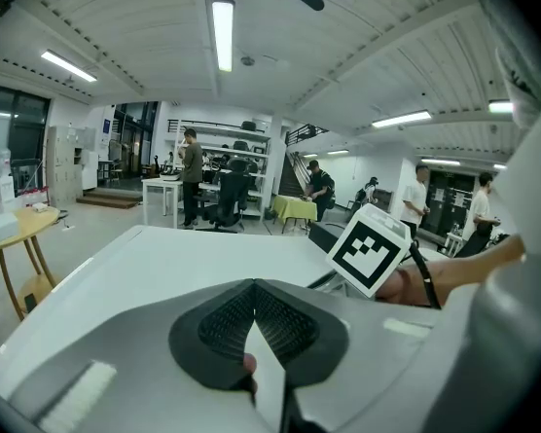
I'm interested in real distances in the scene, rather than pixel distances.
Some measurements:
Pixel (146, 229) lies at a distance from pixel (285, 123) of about 705.9 centimeters.
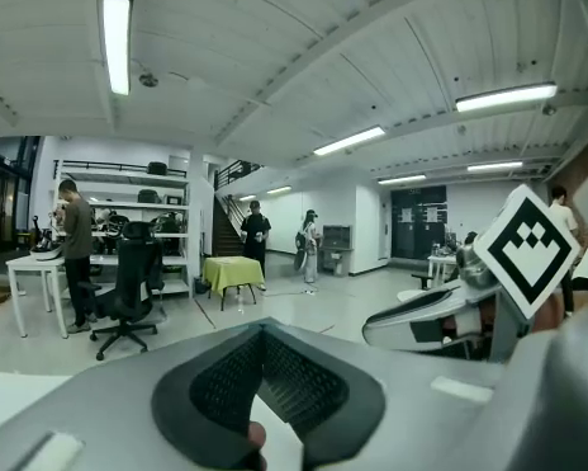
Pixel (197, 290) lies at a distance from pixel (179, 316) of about 91.1 centimeters.
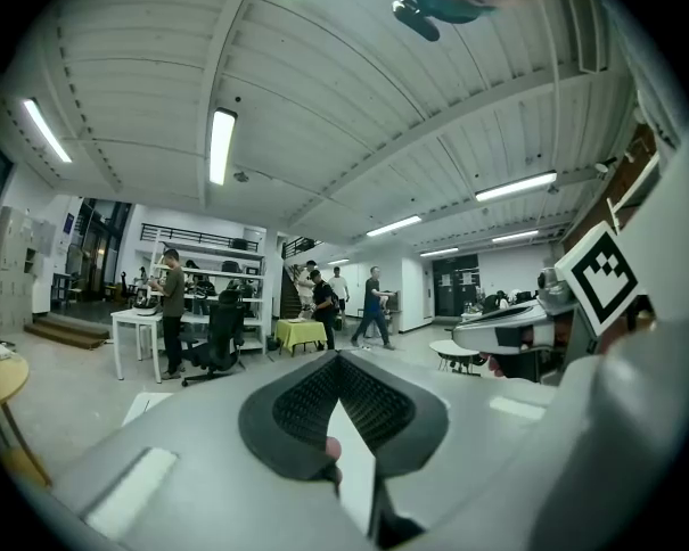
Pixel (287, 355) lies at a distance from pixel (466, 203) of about 455.4 centimeters.
